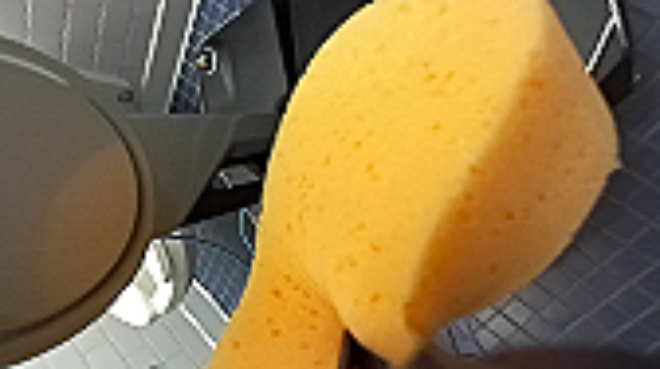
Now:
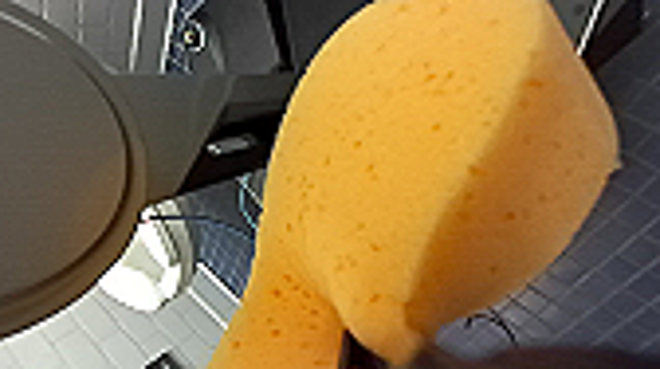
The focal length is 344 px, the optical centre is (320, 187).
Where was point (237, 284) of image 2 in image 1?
[229, 302]
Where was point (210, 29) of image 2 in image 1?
[222, 55]
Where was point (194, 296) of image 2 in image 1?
[185, 312]
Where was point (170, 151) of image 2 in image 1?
[177, 186]
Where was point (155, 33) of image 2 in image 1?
[170, 51]
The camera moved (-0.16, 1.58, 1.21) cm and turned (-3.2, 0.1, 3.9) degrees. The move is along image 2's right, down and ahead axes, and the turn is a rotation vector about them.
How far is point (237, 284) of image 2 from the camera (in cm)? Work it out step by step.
In image 1: (229, 302)
Lens distortion: small
With the camera's turn undone = (229, 302) rotated by (3.2, -0.1, -3.9) degrees = (237, 287)
Shift in y = 287 − 284 = 3 px, too small to triangulate
Depth by eye ≈ 122.3 cm
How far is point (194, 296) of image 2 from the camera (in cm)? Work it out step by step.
In image 1: (185, 312)
Lens distortion: small
With the camera's turn undone = (185, 312) rotated by (3.2, -0.1, -3.9) degrees = (195, 299)
Shift in y = 299 − 296 = 3 px, too small to triangulate
Depth by eye ≈ 122.5 cm
